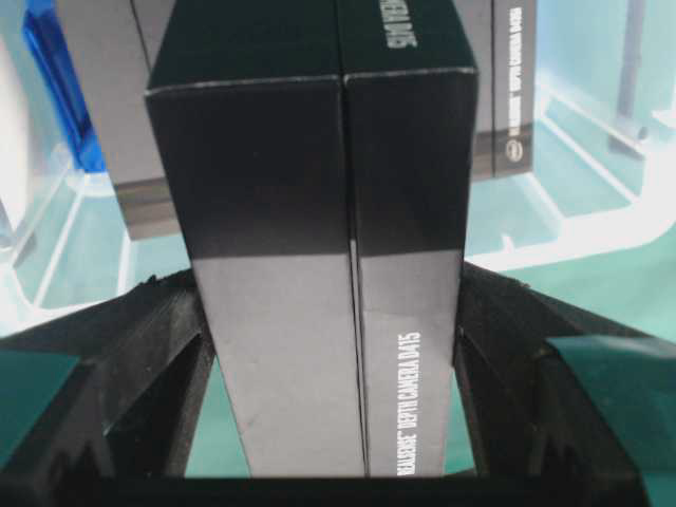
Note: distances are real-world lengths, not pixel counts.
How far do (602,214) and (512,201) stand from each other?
0.044 m

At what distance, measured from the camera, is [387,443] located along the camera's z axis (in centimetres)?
16.1

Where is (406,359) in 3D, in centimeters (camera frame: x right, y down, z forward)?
(1.7, 2.4, 14.3)

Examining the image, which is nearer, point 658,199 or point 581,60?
point 658,199

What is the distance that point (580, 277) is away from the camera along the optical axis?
531 mm

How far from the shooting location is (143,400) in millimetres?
134

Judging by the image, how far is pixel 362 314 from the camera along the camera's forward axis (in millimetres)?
134

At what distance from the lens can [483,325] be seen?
12.8 centimetres

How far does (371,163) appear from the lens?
0.365 ft

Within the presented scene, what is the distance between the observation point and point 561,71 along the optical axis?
1.300ft

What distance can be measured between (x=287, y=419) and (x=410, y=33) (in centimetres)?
9.0

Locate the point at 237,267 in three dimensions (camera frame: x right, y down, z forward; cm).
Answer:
(-1.7, 0.4, 12.5)

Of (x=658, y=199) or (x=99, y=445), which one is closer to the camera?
(x=99, y=445)

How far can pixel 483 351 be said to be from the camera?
0.130m

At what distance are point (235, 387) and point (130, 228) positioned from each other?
0.204m

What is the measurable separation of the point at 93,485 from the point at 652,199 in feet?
0.981

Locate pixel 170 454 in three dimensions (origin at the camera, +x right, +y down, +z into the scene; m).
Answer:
(-0.030, 0.040, 0.129)

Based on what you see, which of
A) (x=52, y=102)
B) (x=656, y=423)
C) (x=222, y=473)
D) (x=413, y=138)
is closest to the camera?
(x=656, y=423)

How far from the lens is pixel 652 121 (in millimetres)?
313

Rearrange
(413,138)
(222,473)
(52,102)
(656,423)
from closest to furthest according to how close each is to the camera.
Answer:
(656,423)
(413,138)
(52,102)
(222,473)

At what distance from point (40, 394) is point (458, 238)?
0.073 metres

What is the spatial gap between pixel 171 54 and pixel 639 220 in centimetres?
27.7

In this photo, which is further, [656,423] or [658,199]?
[658,199]
